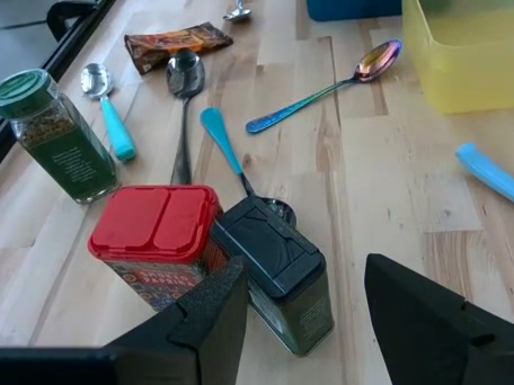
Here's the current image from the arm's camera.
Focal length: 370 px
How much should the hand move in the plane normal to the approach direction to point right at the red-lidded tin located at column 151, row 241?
To center the red-lidded tin located at column 151, row 241 on the tool axis, the gripper moves 72 mm left and 24 mm down.
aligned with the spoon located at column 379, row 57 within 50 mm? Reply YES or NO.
NO
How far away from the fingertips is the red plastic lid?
The fingertips are 109 mm from the red plastic lid.
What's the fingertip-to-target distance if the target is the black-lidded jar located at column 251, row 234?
About 68 mm straight-line.
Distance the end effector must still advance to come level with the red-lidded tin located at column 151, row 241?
The red-lidded tin: 69 mm.
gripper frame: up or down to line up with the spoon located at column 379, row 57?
In the tool frame, pointing straight at the spoon located at column 379, row 57 requires the gripper to move up.
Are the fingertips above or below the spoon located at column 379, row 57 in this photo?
The fingertips appear below the spoon located at column 379, row 57 in the photo.
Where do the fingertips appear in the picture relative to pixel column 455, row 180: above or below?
The fingertips appear below pixel column 455, row 180 in the picture.
